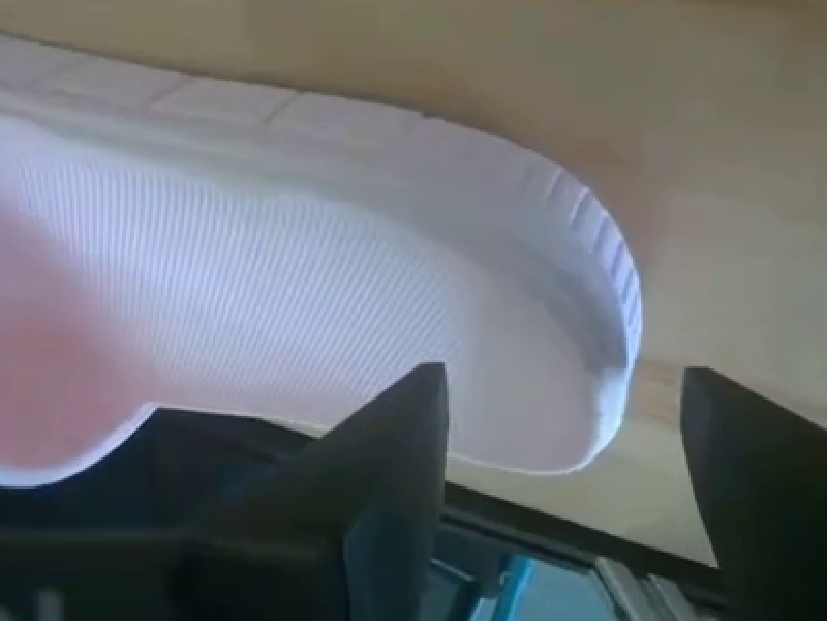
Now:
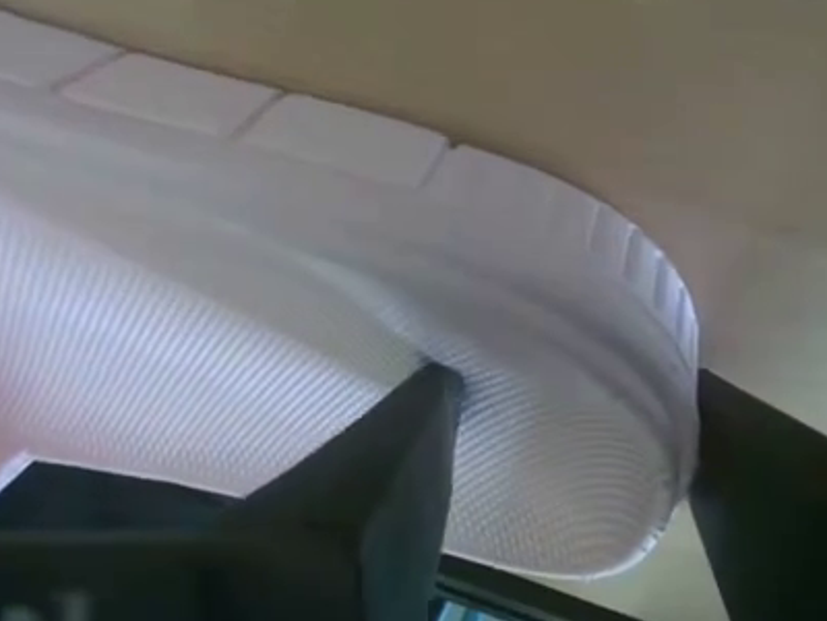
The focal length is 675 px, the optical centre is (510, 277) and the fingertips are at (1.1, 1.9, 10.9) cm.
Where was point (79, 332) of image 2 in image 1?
[189, 300]
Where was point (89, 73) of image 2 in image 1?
[169, 93]
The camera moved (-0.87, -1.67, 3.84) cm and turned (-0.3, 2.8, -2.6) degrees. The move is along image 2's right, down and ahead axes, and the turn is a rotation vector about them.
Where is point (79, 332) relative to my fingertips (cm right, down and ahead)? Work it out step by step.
Same point in image 1: (189, 300)
Lens distortion: small
Without the rotation = (189, 300) rotated by (0.3, -2.8, 2.6) degrees = (147, 281)
Parallax in x = 147 - 79 = 68 px
Pixels from centre = 147 - 510 = -363 px
Depth = (focal length · move right - pixels from centre · move ahead) / parallax = (675 · (-0.87) - (-363) · 3.84) / 68 = (-587.25 - (-1393.92)) / 68 = 806.67 / 68 = 11.9 cm
Right of the camera = (x - centre x) · depth / focal length = (79 - 510) · 11.9 / 675 = -7.6 cm
Down from the camera = (y - centre y) · depth / focal length = (332 - 277) · 11.9 / 675 = 1.0 cm
From the fingertips = (right, down, depth) - fingertips = (-7.6, 1.0, 11.9) - (1.1, 1.9, 10.9) = (-8.7, -0.9, 1.0) cm
Between the fingers? no
